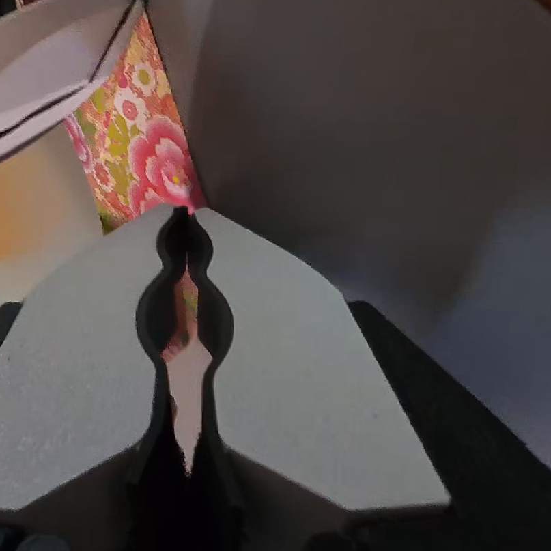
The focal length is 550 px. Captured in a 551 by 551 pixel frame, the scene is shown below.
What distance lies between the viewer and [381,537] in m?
0.064

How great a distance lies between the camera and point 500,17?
0.071m

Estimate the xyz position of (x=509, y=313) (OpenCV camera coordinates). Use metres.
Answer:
(0.034, 0.006, 0.091)

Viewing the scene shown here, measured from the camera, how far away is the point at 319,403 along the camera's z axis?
0.260 feet

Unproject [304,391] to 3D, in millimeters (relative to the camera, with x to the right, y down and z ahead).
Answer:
(3, 16, 81)

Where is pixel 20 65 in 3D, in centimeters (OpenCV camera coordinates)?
(-5.2, -4.2, 10.3)

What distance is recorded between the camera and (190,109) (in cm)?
12.7

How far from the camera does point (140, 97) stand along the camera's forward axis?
0.136 m

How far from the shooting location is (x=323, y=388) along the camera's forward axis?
8.1 cm

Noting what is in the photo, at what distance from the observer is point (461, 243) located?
91 mm

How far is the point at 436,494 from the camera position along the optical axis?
0.229 ft

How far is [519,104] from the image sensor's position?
74 millimetres
